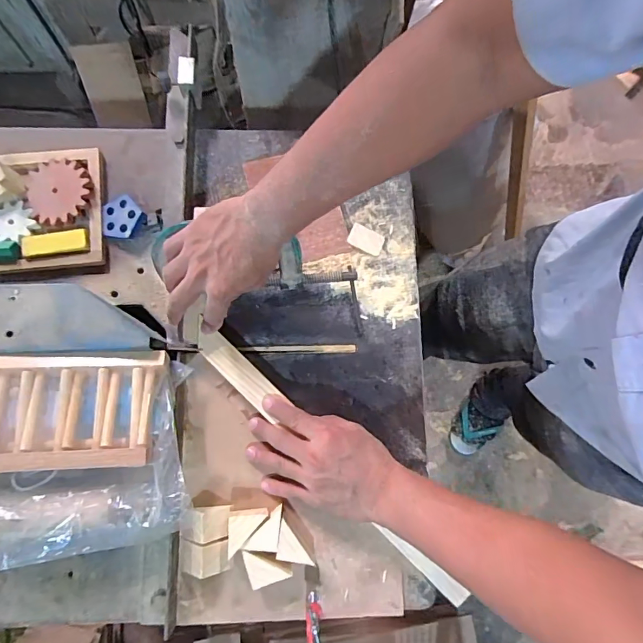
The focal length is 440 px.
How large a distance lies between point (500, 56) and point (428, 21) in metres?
0.05

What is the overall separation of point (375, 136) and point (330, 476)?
0.33 meters

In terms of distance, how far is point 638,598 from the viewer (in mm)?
275

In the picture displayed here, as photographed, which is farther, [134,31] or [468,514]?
[134,31]

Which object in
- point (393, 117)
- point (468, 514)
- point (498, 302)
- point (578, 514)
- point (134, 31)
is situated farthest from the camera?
point (578, 514)

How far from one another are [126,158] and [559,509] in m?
1.37

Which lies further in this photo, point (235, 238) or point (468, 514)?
point (235, 238)

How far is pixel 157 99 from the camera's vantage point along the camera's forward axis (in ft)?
4.28

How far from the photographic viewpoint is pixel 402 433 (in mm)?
537

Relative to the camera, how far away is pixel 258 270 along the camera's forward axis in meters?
0.46

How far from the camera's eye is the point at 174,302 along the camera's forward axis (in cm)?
46.7

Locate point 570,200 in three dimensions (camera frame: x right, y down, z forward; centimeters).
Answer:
(81.8, -39.8, 143.4)

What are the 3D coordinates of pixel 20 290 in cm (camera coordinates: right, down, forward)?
(-31.7, -3.2, 45.8)

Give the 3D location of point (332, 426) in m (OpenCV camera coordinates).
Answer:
(0.012, 0.116, 0.480)

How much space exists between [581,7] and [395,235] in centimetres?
36.9

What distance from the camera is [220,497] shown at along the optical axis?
0.51 m

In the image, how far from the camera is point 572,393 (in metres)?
0.48

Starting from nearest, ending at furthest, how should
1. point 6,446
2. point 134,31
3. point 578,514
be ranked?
point 6,446, point 134,31, point 578,514

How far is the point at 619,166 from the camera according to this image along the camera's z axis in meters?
1.43

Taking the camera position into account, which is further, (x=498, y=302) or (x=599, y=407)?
(x=498, y=302)

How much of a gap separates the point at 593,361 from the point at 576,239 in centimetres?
15.2

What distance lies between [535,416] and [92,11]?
1054 millimetres

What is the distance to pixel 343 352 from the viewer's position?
1.811 ft
